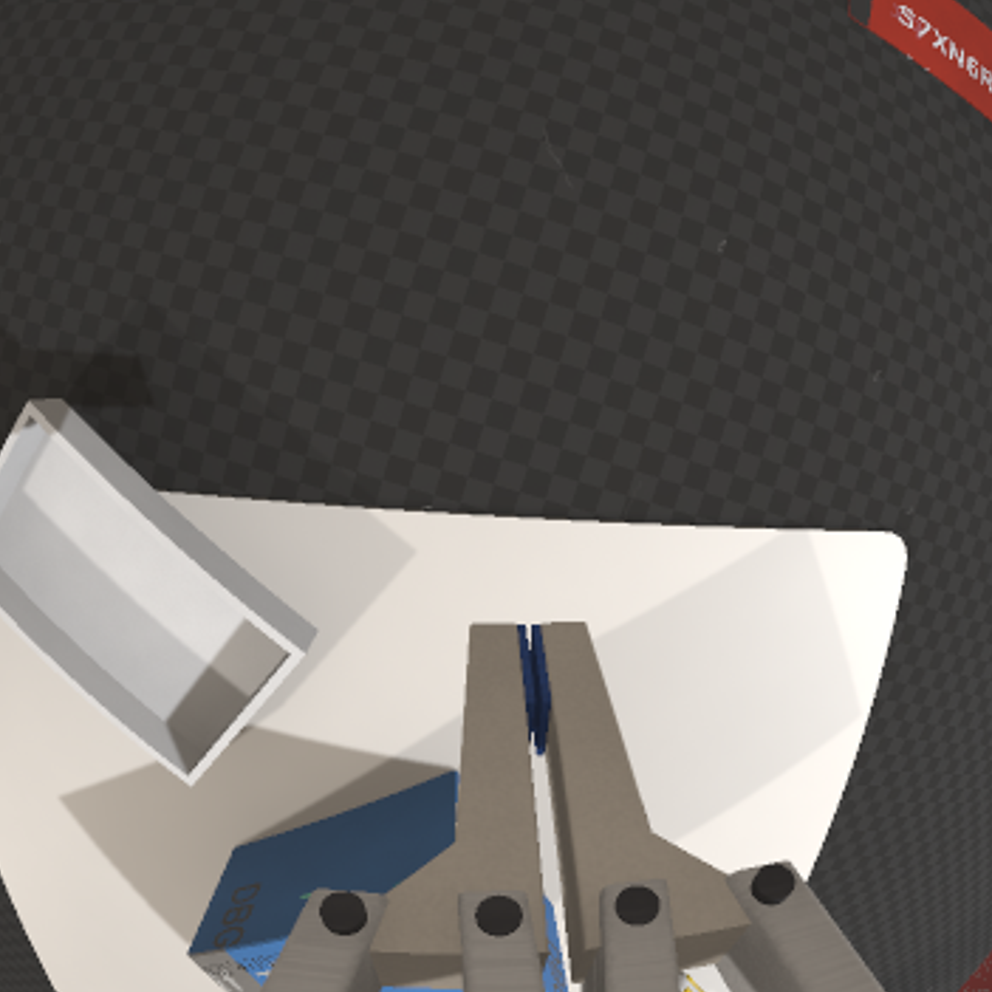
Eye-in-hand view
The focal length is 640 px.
In 3D, how far are the fingertips from the card at x=928, y=26? Reply in plain English. 290mm from the fingertips.
Using the camera on my hand, how far up or down is the spot at pixel x=100, y=911 from where I point? Reply in plain English. Approximately 220mm down.
Tell me the horizontal and vertical moves to align the end effector with the spot at pixel x=826, y=402. Reply in plain English. Adjust 114mm right and 5mm up.
Does the tray at x=125, y=592 lie on the left-hand or right-hand side of the gripper? Reply in plain English. It's left for the tray at x=125, y=592.
